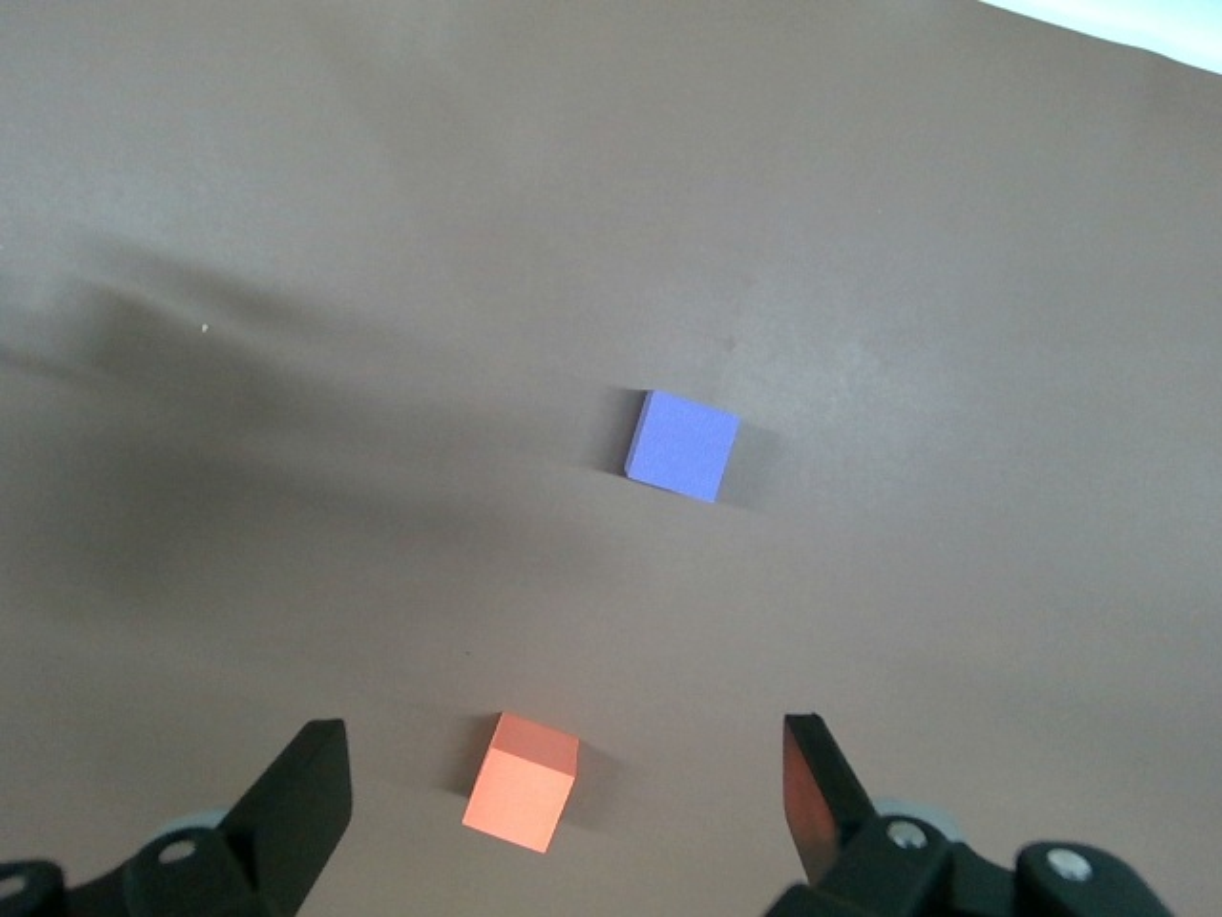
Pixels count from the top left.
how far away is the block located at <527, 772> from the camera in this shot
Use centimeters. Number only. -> 50.7
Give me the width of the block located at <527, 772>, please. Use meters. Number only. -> 0.062
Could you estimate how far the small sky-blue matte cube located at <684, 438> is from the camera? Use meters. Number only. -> 0.484
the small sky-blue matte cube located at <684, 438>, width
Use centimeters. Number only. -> 6.1
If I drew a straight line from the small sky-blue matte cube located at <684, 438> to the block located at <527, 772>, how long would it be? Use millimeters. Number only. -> 253
